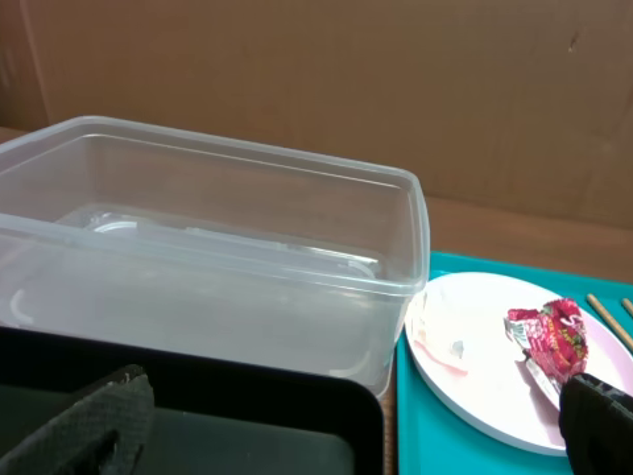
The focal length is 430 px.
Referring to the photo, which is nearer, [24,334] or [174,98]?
[24,334]

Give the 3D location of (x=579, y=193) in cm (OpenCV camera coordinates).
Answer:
(37.5, -6.3, 57.4)

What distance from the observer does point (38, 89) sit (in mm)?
642

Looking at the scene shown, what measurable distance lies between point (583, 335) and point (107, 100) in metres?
0.65

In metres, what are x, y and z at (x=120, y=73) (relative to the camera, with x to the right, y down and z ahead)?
(-0.263, -0.222, 0.605)

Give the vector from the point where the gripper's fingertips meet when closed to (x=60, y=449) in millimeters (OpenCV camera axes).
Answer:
(-49, -1, -24)

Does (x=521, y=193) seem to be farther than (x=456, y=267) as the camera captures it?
Yes

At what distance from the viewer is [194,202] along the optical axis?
43.6cm

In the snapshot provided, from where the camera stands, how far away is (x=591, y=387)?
0.08 m

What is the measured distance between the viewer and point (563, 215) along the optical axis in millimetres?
595

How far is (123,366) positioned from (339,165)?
232 millimetres

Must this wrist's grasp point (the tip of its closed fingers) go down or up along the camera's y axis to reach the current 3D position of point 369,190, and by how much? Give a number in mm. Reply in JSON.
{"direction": "up", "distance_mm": 77}

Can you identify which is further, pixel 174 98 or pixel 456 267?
pixel 174 98

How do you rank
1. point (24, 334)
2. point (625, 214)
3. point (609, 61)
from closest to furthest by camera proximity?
point (24, 334) → point (609, 61) → point (625, 214)

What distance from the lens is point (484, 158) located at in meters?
0.57

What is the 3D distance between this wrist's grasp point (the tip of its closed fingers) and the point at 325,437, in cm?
19.0

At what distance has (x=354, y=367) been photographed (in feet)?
0.94

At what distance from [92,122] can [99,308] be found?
19.0 cm

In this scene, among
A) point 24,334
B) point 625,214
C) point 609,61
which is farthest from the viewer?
point 625,214

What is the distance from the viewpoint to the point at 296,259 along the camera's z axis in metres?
0.42

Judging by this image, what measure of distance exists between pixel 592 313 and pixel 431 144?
0.963ft

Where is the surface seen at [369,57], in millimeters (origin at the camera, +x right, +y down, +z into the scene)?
(68, -226, 533)

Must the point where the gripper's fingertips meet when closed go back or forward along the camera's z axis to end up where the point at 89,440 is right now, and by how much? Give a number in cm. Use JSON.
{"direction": "back", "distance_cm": 1.7}

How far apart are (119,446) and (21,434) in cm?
2.4

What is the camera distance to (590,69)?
1.619 ft

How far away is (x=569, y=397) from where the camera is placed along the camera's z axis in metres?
0.09

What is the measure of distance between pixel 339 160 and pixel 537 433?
10.52 inches
